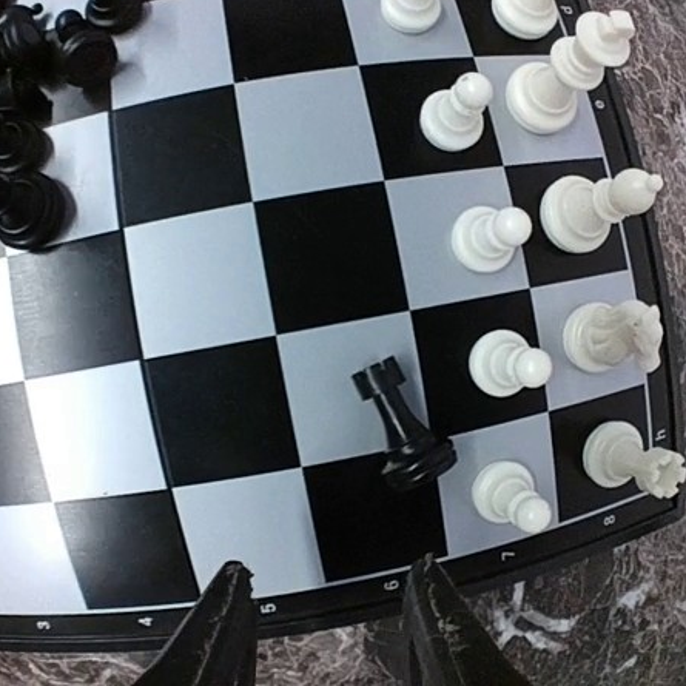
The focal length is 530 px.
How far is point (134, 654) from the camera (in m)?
0.132
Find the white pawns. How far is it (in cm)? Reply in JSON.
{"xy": [509, 361], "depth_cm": 10.7}
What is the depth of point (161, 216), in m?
0.119
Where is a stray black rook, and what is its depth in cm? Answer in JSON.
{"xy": [398, 426], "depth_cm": 11.4}
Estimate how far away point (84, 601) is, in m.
0.116
